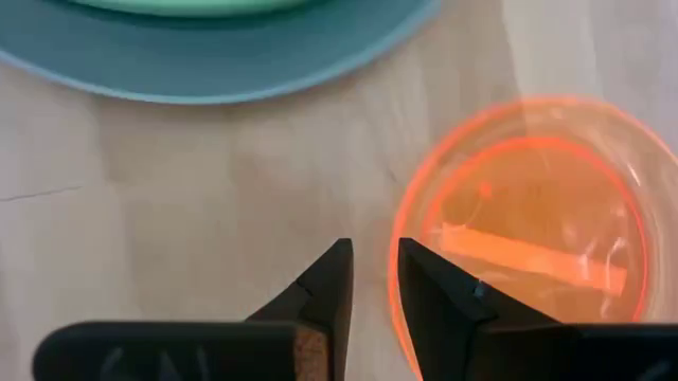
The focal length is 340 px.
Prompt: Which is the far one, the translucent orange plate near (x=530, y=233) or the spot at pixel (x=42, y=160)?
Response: Looks like the translucent orange plate near (x=530, y=233).

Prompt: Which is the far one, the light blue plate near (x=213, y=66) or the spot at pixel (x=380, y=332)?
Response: Looks like the spot at pixel (x=380, y=332).

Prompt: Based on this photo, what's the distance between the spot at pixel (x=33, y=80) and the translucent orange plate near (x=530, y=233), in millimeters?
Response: Best guess: 226 millimeters.

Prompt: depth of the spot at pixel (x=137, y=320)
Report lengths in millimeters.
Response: About 141 millimeters.

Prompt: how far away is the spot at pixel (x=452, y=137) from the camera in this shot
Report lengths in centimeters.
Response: Its depth is about 15.8 centimeters.

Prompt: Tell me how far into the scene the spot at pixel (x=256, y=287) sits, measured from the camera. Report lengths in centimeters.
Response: Close to 14.7 centimeters.

